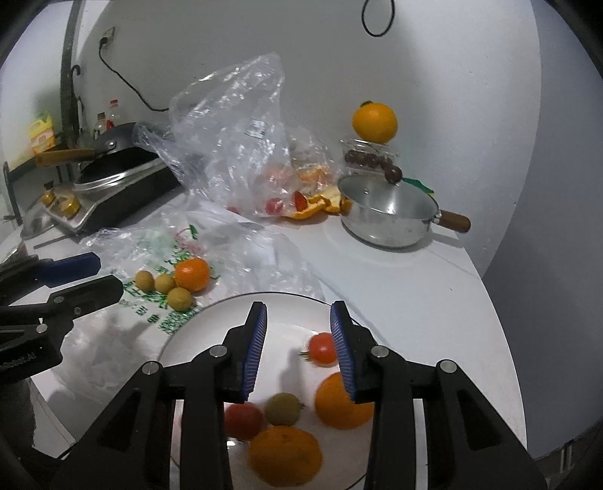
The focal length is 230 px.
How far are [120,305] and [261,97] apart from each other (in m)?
0.36

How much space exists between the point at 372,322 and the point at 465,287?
16.8 centimetres

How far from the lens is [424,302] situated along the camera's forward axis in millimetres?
245

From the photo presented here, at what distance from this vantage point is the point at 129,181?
1.059ft

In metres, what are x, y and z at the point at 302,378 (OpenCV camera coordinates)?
(0.003, 0.107, 0.166)

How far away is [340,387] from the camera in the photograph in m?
0.13

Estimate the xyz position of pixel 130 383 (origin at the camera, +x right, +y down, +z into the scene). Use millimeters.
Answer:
(-56, 46, 52)

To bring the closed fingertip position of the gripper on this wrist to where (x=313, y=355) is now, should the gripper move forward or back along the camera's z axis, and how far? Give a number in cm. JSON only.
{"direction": "forward", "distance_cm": 3.9}

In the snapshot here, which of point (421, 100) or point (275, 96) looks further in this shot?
point (421, 100)

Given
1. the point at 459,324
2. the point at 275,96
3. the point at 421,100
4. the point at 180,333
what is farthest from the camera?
the point at 421,100

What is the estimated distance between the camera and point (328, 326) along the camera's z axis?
0.19 metres

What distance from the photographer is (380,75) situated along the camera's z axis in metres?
0.43

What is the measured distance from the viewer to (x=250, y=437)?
111mm

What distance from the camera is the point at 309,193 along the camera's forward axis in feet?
1.35

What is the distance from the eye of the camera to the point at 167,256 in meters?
0.29

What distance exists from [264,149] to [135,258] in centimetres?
25.6

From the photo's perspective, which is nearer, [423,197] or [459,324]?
[459,324]

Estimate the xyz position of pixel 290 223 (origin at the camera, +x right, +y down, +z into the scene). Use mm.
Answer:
(-12, -37, 377)

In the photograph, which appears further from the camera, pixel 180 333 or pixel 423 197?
pixel 423 197

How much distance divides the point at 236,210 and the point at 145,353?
0.24 m

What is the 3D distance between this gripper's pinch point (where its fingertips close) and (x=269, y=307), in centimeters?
7.9

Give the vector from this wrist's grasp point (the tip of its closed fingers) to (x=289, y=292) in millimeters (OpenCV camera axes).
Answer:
(-10, 9, 100)

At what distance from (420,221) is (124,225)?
0.50m

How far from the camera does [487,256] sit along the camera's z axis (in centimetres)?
61.4

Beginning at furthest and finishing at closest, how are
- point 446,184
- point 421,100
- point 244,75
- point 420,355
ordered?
point 446,184
point 421,100
point 244,75
point 420,355

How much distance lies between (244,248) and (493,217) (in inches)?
29.18

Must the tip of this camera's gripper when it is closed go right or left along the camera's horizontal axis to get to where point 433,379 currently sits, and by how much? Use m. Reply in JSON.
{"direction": "right", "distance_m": 0.045}
